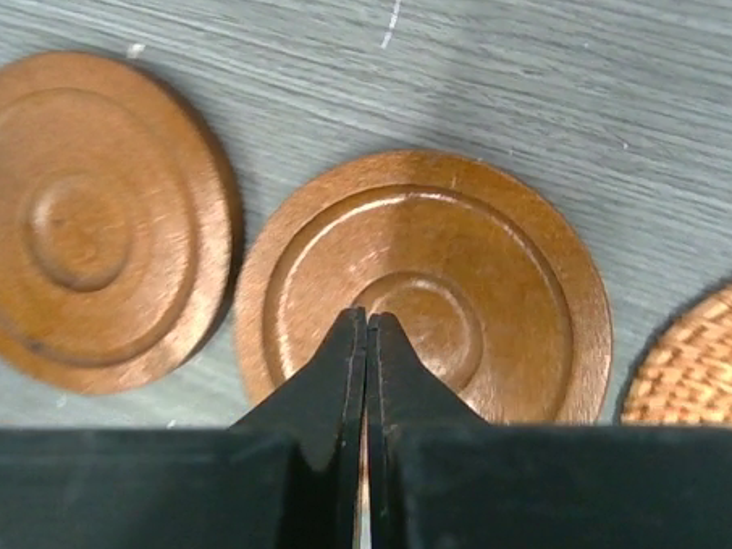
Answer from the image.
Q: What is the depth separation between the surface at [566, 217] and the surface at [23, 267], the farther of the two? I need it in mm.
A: by 35 mm
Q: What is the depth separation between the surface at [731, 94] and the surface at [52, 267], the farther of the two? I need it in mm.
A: by 49 mm
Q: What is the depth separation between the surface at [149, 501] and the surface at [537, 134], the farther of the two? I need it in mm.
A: by 140 mm
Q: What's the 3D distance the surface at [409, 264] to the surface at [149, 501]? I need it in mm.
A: Straight line: 150 mm.
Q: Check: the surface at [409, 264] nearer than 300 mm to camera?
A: Yep.
